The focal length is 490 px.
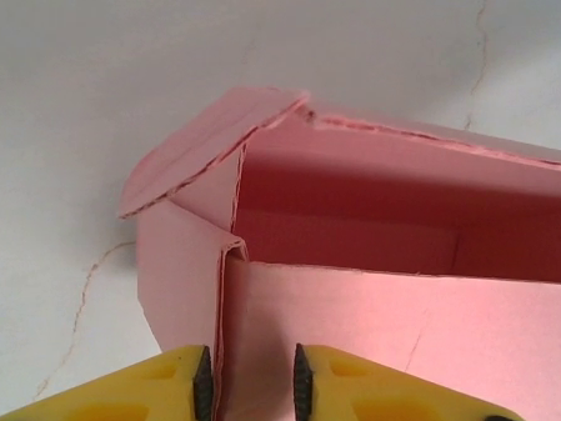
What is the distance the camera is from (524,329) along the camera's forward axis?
119 mm

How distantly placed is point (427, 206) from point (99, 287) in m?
0.132

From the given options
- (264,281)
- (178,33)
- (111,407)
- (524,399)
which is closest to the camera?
(111,407)

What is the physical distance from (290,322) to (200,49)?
0.147 meters

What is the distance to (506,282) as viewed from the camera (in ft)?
0.374

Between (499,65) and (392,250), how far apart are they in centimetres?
11.6

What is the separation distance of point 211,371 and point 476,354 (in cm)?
6.2

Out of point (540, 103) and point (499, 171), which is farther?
point (540, 103)

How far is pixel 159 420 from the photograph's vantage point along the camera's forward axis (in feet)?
0.213

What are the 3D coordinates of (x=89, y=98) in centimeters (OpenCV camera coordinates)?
(-7.7, -4.5, 19.2)

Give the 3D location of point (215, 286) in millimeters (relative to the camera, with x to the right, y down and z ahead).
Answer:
(-12, 14, 92)

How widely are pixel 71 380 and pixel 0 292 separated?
0.044m

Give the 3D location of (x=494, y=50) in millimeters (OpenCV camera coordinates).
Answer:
(109, -82, 253)

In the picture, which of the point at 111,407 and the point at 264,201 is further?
the point at 264,201

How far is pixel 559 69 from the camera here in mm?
266

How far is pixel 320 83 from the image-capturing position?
223 millimetres

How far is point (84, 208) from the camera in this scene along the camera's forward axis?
7.55 inches

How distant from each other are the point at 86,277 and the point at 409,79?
0.564 ft

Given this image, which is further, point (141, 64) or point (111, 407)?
point (141, 64)

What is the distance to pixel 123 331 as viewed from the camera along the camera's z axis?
197 millimetres

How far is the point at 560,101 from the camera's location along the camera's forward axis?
26.7cm

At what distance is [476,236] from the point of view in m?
0.220

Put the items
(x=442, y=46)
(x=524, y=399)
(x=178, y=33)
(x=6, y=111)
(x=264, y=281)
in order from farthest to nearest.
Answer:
(x=442, y=46) → (x=178, y=33) → (x=6, y=111) → (x=524, y=399) → (x=264, y=281)
